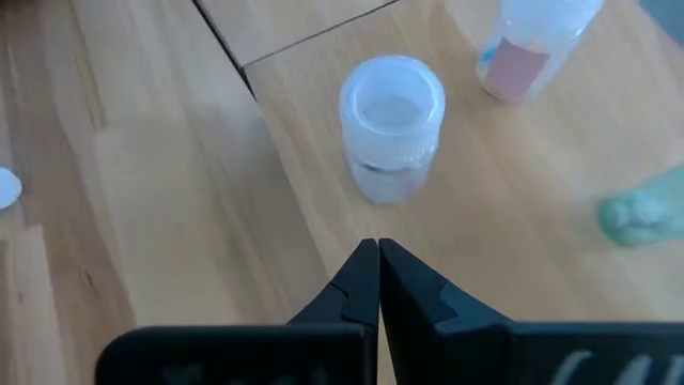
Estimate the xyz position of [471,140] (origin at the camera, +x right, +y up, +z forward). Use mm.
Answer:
(58, 24, 161)

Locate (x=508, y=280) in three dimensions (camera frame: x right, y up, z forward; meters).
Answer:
(0.066, -0.036, 0.142)

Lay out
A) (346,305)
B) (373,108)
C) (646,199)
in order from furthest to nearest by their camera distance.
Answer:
(646,199)
(373,108)
(346,305)

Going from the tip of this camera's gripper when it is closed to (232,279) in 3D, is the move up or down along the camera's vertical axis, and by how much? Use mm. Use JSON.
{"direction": "down", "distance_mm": 31}

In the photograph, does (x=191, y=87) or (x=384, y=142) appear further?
(x=191, y=87)

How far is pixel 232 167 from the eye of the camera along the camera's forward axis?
0.219m

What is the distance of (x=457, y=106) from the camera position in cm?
16.7

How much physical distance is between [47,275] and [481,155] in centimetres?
25.8

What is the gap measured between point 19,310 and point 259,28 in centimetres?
23.4

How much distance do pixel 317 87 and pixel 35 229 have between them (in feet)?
0.667

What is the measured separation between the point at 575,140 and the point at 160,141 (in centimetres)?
24.0

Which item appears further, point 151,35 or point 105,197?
point 151,35

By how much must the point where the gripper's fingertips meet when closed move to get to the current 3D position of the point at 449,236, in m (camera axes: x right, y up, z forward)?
(0.033, 0.000, 0.040)

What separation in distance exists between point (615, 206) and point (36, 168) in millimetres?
332

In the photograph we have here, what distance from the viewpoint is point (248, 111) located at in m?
0.230

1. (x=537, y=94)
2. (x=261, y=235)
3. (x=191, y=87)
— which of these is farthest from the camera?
(x=191, y=87)

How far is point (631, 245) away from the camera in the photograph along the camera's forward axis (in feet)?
0.462

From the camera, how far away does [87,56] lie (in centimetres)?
25.6

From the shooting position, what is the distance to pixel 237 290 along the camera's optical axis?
19.6cm

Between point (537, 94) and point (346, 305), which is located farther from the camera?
point (537, 94)

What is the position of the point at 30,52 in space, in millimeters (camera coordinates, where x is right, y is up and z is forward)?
(-243, 107, 262)

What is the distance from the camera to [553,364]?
36 millimetres

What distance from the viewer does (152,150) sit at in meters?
0.228

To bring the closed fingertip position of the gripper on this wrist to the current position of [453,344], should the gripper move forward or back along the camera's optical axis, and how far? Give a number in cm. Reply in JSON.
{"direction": "back", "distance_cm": 6.0}

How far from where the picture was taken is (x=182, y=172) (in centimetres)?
22.1

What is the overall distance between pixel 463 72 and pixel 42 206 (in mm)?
270

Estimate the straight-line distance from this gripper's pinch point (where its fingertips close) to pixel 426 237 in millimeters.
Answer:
47
